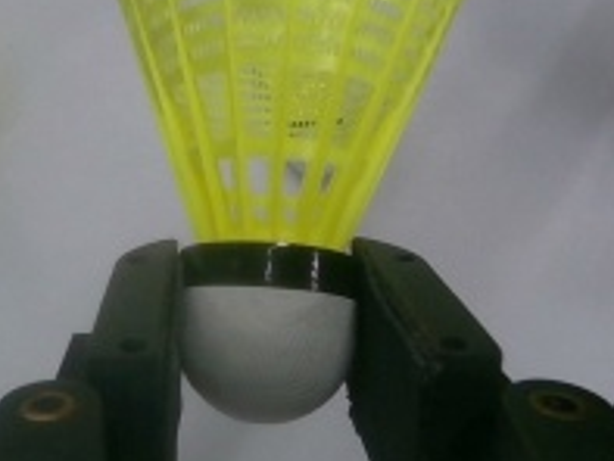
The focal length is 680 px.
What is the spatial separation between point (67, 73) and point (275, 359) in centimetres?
23.1

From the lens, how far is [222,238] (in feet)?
0.311

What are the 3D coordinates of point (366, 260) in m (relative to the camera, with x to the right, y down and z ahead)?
(0.008, 0.004, 0.101)

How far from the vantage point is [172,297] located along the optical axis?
8.9 cm

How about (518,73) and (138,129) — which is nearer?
(138,129)

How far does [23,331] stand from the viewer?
239 mm

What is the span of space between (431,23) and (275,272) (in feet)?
0.139

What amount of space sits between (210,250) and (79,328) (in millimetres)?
174

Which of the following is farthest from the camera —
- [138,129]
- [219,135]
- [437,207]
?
[437,207]

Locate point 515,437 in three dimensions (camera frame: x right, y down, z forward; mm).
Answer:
(21, 21, 71)

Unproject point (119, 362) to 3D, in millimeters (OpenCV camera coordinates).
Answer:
(-21, 15, 72)

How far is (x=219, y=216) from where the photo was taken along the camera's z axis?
0.308ft

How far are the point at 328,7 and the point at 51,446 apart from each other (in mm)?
67

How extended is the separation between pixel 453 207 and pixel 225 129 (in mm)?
253

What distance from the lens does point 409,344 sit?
0.267 ft

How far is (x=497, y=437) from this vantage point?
7.6cm

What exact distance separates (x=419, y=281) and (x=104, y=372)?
0.044 metres

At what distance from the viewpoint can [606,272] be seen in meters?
0.359

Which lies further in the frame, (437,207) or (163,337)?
(437,207)

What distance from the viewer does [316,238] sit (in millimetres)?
97

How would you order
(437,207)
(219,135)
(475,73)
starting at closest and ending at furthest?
(219,135) → (437,207) → (475,73)

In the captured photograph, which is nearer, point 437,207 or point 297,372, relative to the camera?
point 297,372

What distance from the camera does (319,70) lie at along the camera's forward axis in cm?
9.6
